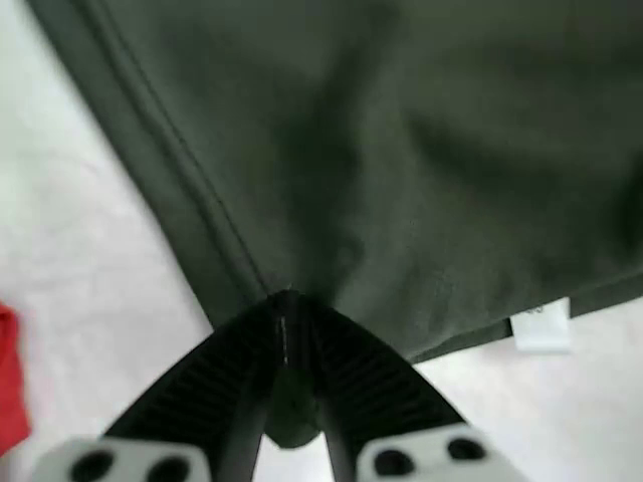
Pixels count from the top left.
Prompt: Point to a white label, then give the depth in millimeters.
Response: (543,329), 141 millimetres

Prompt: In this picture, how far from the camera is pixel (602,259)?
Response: About 131 millimetres

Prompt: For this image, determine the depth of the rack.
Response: Not found

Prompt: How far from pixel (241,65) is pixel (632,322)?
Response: About 139 millimetres

